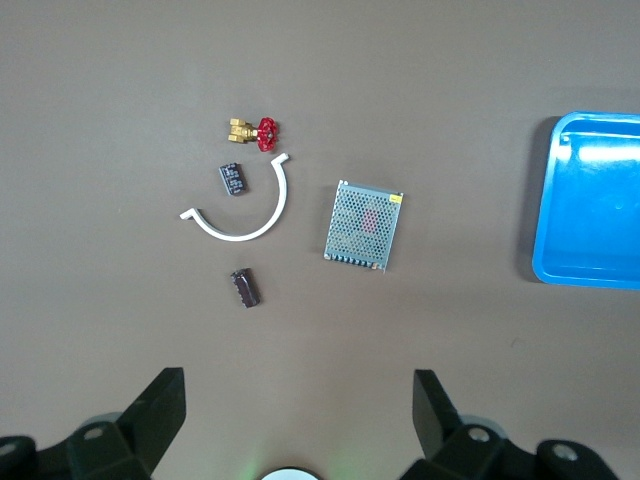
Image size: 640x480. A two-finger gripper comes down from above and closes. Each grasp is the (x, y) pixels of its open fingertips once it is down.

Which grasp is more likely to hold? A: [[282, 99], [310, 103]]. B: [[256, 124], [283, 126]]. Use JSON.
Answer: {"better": "B", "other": "misses"}

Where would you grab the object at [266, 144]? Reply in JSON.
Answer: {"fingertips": [[255, 133], [281, 138]]}

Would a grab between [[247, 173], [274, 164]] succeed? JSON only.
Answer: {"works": false, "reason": "misses"}

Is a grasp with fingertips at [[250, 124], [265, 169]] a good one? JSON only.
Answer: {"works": false, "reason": "misses"}

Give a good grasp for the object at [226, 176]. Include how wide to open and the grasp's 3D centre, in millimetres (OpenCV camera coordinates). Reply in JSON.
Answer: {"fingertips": [[221, 183], [248, 174]], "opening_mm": 46, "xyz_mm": [-143, -105, 626]}

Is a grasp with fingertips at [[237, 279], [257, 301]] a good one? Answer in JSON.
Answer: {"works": false, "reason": "too_narrow"}

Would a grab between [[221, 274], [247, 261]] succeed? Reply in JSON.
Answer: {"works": false, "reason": "slips"}

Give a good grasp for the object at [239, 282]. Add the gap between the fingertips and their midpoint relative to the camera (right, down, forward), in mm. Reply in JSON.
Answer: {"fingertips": [[235, 291], [258, 282]], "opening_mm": 43, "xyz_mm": [-128, 72, 654]}

